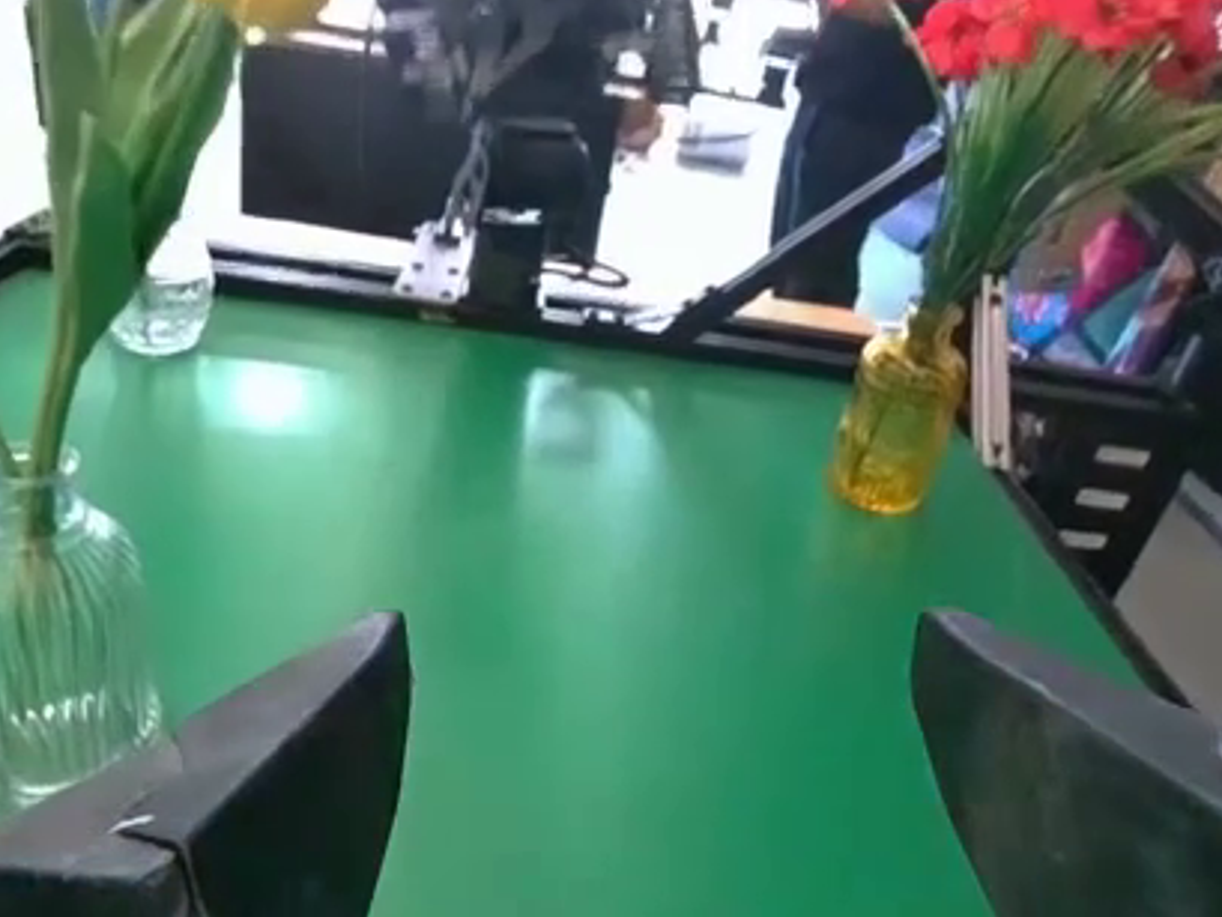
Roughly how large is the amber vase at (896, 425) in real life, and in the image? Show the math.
Actual span ≈ 13.0 cm
Endpoints: (870, 508), (935, 306)
Span in the image = √((935 − 870)² + (508 − 306)²) = 212 px
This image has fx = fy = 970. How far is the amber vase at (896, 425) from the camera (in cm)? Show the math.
Depth = focal length × actual span / span in the image = 970 × 13.0 / 212 = 59.5 cm
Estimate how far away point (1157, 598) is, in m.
2.256
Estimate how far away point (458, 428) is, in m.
0.618
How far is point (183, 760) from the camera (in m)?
0.069
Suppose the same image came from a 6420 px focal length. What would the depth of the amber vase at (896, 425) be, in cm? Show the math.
Depth = focal length × actual span / span in the image = 6420 × 13.0 / 212 = 393.7 cm
